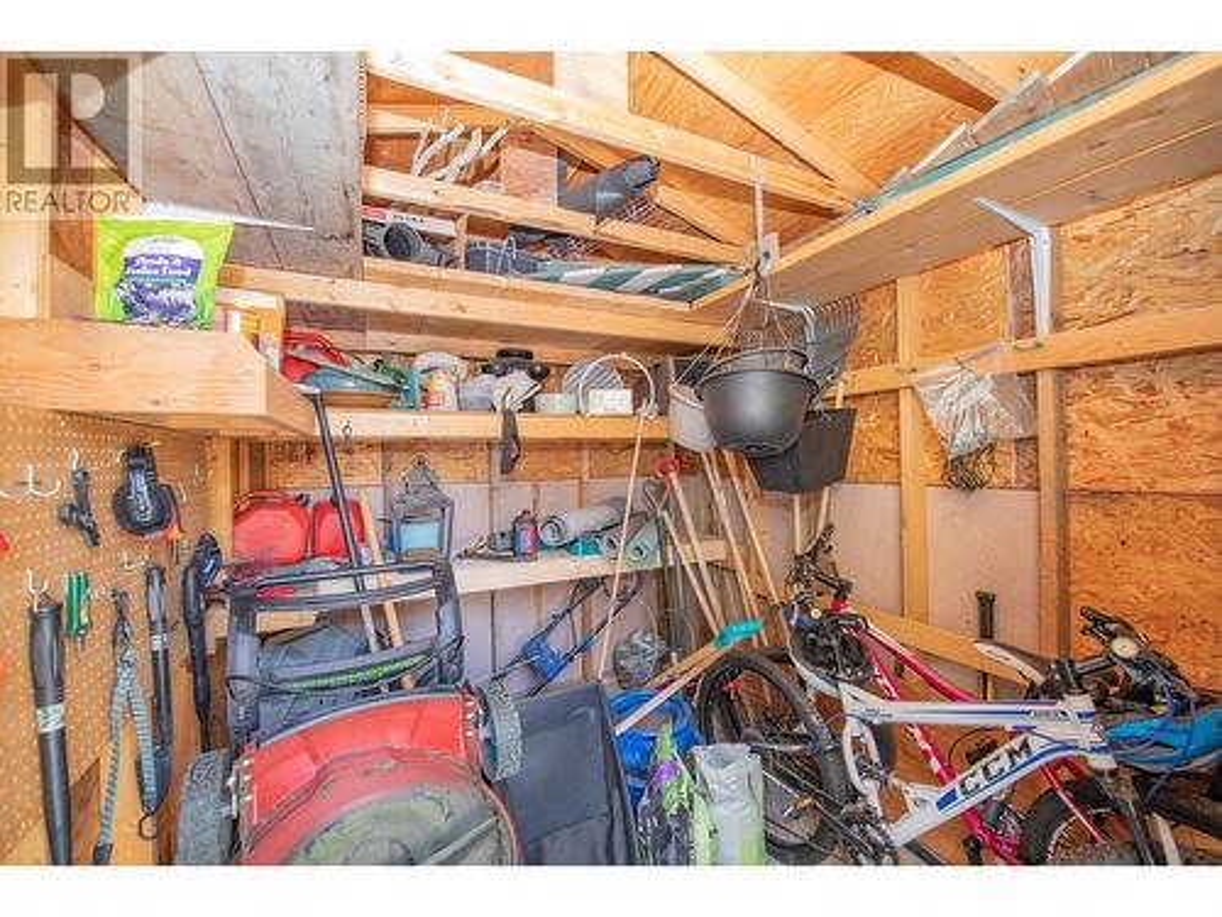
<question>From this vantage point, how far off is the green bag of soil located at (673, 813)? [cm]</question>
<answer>143.8 cm</answer>
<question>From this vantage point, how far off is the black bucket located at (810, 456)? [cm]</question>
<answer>186.4 cm</answer>
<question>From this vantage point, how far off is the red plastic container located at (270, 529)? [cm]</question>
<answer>174.5 cm</answer>
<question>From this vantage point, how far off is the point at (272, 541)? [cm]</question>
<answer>174.6 cm</answer>
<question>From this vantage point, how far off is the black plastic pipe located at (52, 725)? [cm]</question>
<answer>91.3 cm</answer>
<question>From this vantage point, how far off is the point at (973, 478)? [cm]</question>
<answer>163.5 cm</answer>
